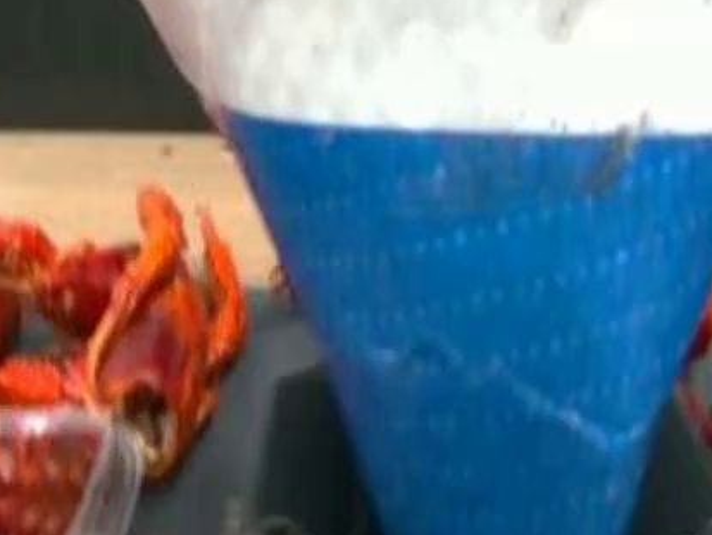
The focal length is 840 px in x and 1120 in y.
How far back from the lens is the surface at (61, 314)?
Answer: I'd say 0.260m.
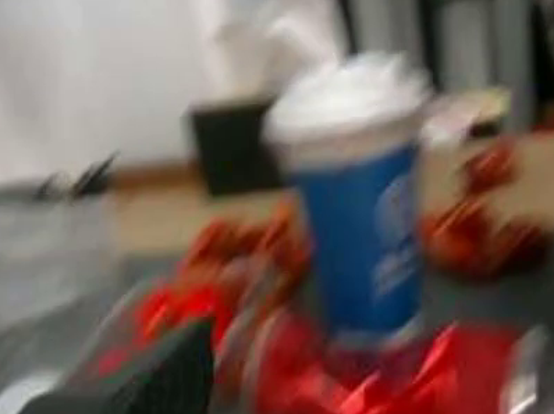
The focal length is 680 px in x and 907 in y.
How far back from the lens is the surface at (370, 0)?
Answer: I'd say 1.091m.
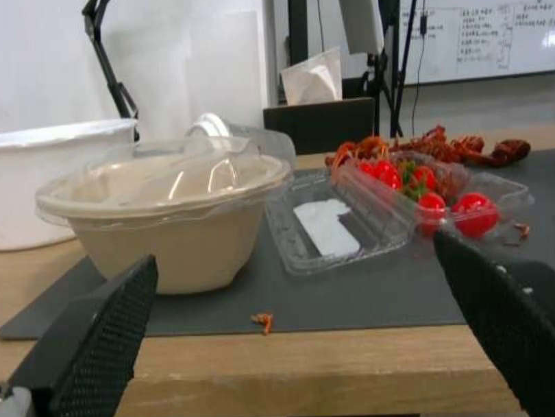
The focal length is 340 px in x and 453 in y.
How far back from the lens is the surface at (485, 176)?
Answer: I'd say 0.318m.
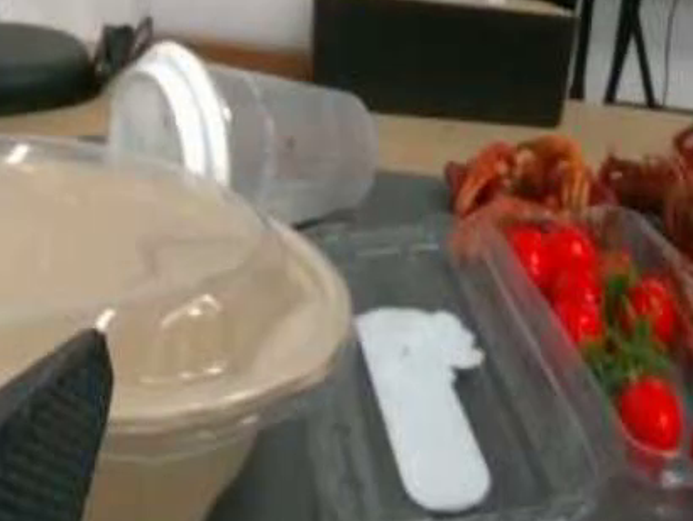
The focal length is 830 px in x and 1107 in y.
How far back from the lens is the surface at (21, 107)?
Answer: I'd say 0.634m.
